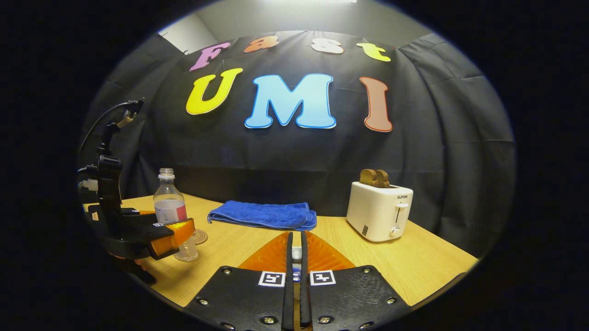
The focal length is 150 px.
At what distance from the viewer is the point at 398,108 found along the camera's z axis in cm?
50.5

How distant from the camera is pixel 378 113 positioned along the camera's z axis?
1.678ft

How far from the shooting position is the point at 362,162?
20.45 inches

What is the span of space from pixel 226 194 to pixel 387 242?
2.029 feet

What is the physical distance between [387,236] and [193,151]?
0.80m

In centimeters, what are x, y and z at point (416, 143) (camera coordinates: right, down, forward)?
(54.6, -13.1, 48.2)

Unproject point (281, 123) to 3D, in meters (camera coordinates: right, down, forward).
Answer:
(-0.048, -0.191, 0.521)

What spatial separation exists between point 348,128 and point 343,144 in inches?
2.99

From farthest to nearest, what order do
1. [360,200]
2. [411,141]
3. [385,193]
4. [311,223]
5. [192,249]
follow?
[411,141]
[311,223]
[360,200]
[385,193]
[192,249]

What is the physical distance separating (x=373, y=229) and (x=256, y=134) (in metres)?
0.53

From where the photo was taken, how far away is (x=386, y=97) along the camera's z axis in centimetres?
50.7

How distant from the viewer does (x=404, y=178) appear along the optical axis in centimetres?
50.7

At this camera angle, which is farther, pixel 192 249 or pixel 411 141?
pixel 411 141

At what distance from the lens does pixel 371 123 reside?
514 millimetres

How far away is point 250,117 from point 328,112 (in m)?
0.31

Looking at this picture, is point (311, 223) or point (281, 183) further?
point (281, 183)

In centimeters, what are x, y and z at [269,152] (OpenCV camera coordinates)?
(-9.2, -6.9, 53.3)

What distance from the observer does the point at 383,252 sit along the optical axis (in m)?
0.25

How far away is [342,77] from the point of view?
0.51 metres

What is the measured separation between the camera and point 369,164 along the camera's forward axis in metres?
0.52

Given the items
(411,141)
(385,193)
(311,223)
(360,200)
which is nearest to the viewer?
(385,193)

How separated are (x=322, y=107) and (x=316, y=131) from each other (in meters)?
0.12
